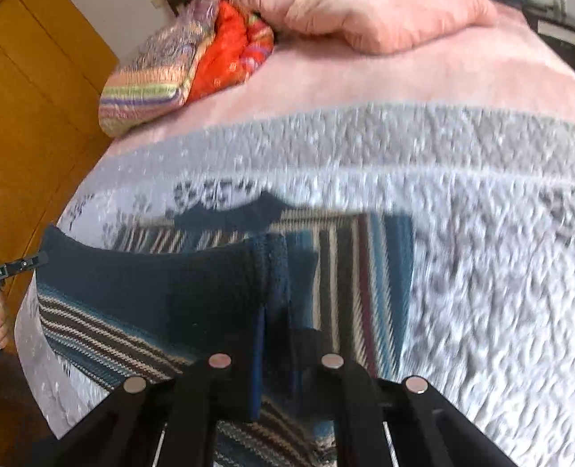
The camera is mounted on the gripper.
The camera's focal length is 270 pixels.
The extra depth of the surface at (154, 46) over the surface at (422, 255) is 13.9 inches.
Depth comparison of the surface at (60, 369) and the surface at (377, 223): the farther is the surface at (60, 369).
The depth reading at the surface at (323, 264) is 11.0 inches.
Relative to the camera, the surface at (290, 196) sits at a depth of 14.8 inches.
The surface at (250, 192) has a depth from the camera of 16.3 inches.
